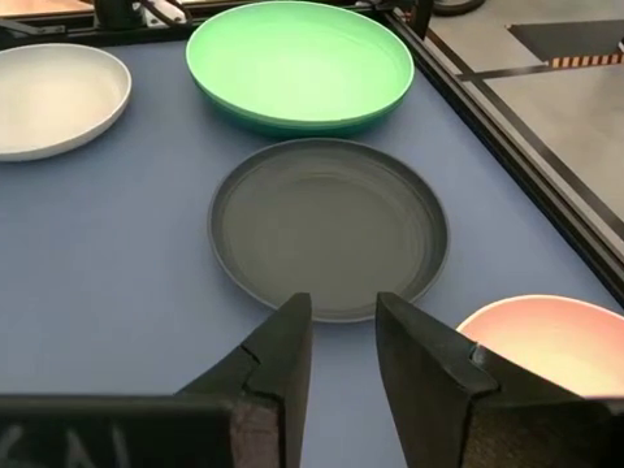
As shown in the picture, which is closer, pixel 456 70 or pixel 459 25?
pixel 456 70

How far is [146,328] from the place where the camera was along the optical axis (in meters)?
0.293

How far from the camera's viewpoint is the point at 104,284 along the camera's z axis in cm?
31.2

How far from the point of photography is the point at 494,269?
0.347 metres

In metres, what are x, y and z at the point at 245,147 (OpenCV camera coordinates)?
(-0.067, -0.086, 0.418)

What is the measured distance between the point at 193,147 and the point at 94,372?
0.227 meters

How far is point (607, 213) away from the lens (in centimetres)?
160.2

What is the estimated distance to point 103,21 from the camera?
520mm

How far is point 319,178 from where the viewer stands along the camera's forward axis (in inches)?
15.48

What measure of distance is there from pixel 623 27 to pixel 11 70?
3253 millimetres

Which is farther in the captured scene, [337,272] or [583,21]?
[583,21]

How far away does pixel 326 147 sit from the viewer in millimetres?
407

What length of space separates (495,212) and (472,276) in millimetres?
81

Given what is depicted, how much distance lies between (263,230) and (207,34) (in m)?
0.265

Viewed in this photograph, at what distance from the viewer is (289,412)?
2.58 inches

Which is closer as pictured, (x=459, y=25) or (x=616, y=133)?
(x=616, y=133)

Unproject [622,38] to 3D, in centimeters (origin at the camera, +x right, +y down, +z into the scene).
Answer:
(181.7, -114.8, 250.0)

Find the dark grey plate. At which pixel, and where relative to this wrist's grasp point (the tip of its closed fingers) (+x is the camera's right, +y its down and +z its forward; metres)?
[326, 228], offset (0.005, -0.024, 0.250)
